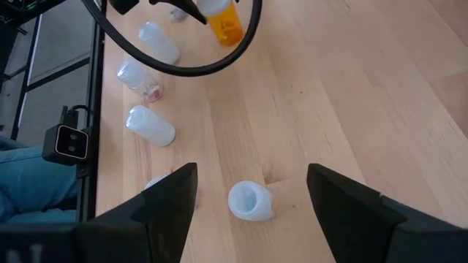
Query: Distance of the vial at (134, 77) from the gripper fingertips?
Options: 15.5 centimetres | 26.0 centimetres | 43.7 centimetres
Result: 26.0 centimetres
